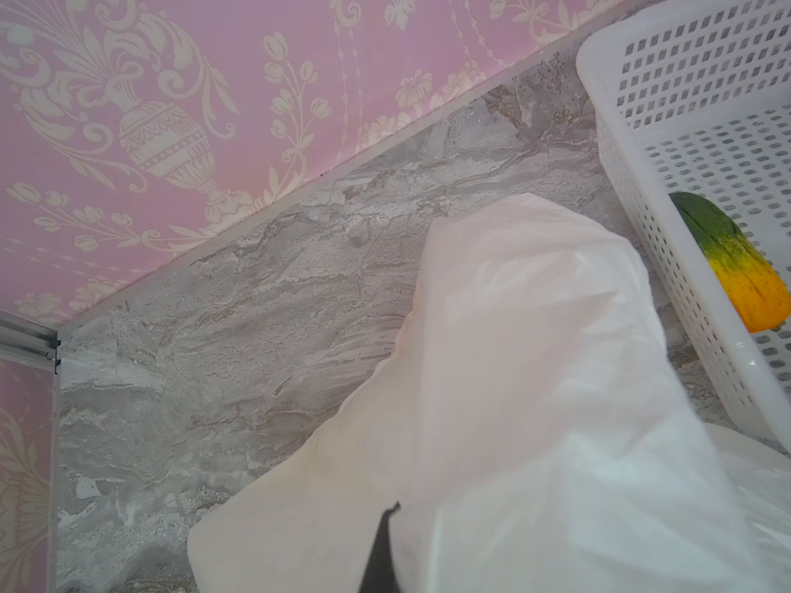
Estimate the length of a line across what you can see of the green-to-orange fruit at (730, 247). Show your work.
Actual span ≈ 11.1 cm
Edge pixels: (699, 195), (778, 327)
Apparent span = √((778 − 699)² + (327 − 195)²) = 154 px
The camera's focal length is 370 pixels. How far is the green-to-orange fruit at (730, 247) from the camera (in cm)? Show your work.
Depth = focal length × actual span ÷ apparent span = 370 × 11.1 ÷ 154 = 26.7 cm
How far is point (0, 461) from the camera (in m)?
0.423
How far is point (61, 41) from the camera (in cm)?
30.3
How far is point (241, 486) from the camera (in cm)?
35.1
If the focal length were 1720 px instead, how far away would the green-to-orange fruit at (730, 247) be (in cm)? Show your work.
Depth = focal length × actual span ÷ apparent span = 1720 × 11.1 ÷ 154 = 124.0 cm
